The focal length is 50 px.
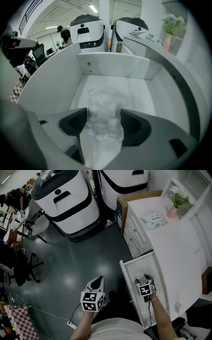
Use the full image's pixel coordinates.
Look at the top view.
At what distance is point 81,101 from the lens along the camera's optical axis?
0.130m

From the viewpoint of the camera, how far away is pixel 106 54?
118mm

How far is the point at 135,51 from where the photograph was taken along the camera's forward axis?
7.13 inches

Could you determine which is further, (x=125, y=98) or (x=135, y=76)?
(x=135, y=76)

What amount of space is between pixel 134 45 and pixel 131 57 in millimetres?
154

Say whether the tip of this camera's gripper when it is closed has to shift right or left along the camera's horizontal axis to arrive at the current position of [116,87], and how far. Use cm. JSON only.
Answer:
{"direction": "right", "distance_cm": 4.7}

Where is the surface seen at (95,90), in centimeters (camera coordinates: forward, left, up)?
(14.4, 2.4, -1.6)

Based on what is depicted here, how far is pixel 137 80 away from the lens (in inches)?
6.46

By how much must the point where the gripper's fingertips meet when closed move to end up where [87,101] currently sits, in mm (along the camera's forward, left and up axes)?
(23, 38, 6)

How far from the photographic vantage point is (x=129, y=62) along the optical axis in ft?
0.408

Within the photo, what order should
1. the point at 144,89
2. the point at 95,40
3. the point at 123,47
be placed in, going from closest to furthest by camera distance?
the point at 144,89
the point at 123,47
the point at 95,40

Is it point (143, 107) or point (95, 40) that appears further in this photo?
point (95, 40)

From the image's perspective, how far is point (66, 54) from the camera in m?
0.091

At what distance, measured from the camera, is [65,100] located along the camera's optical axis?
0.108m

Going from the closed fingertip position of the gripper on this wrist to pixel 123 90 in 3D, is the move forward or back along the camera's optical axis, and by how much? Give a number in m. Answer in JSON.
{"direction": "forward", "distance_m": 0.037}

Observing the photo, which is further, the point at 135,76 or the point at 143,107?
the point at 135,76

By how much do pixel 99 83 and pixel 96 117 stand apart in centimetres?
10.3

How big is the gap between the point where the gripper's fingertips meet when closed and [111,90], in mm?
60

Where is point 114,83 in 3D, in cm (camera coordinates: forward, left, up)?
(15.8, -3.6, 0.3)

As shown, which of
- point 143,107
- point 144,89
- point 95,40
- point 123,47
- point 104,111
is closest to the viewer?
point 104,111

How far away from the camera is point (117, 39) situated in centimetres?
61.2

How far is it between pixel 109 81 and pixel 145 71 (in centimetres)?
13.0

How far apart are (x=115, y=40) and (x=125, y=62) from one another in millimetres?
861

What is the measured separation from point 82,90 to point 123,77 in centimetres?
14.6

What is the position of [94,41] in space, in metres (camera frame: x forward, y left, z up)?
(0.596, 0.134, 0.637)

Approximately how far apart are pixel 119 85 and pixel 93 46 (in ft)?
2.602

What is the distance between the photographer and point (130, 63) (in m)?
0.126
